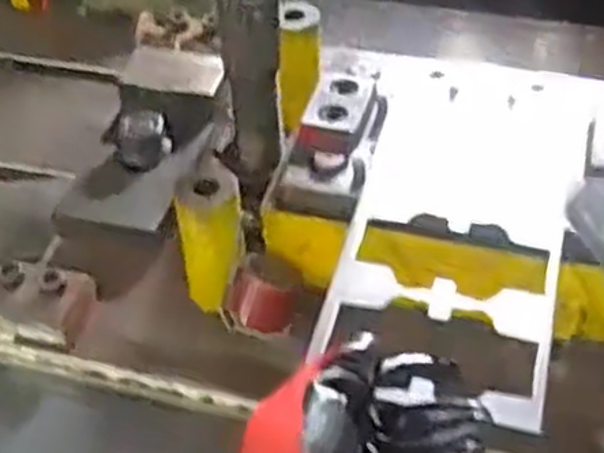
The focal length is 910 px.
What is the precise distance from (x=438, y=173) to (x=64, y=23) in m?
0.780

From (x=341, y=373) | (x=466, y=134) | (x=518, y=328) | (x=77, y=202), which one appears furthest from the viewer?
(x=77, y=202)

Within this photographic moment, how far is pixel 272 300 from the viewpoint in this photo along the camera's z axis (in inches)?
22.79

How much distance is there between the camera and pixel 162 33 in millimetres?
805

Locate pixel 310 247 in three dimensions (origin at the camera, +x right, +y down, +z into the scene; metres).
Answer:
(0.005, 0.014, 0.592)

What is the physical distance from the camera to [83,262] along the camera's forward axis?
25.59 inches

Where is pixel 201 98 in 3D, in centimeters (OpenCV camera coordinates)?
(-7.9, -10.0, 71.1)

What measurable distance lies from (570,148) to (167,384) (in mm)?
297

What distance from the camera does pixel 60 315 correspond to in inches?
22.43

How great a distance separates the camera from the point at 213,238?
571 millimetres

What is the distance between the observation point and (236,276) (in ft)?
1.902

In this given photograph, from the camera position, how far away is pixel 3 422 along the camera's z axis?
575 mm

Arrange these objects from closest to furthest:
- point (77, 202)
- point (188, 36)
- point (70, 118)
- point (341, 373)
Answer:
point (341, 373)
point (77, 202)
point (188, 36)
point (70, 118)

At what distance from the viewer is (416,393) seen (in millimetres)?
451

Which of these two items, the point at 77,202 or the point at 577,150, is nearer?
the point at 577,150

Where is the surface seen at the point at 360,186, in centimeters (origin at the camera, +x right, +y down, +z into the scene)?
(3.6, -2.5, 56.6)

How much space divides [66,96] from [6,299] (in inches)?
22.45

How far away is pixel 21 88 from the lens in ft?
3.586

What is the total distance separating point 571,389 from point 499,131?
17.1 cm

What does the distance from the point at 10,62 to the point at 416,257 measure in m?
0.690

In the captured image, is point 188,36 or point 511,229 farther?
point 188,36

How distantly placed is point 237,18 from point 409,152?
0.138m

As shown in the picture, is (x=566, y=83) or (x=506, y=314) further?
(x=566, y=83)
